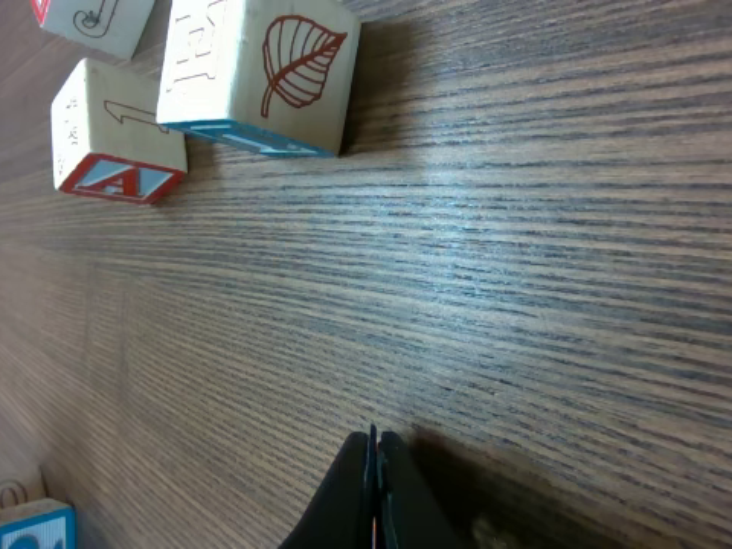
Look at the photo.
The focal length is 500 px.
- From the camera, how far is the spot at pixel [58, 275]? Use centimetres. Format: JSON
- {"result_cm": 23.1}
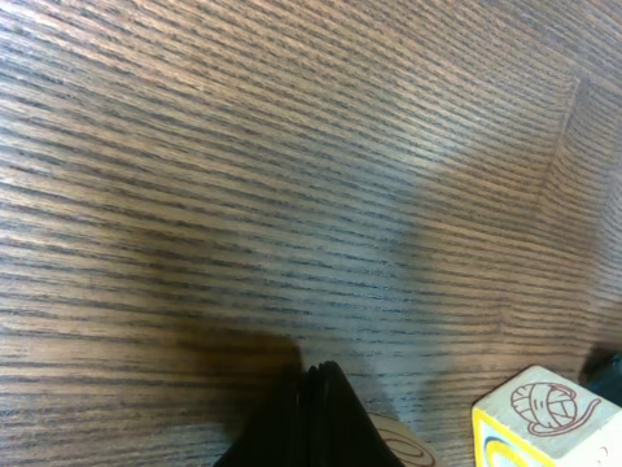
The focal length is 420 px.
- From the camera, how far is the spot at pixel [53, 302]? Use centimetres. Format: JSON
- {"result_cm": 7.3}
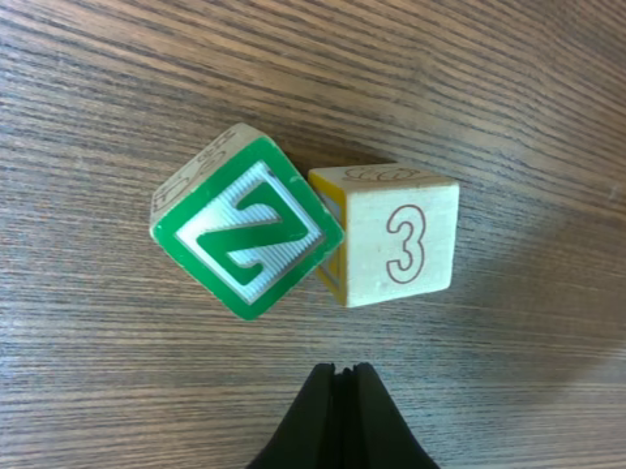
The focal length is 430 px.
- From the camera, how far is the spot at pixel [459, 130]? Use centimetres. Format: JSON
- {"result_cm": 13.0}
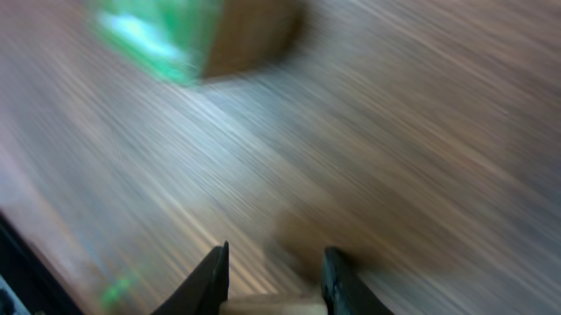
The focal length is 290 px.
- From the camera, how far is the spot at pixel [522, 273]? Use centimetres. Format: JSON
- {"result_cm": 6.8}
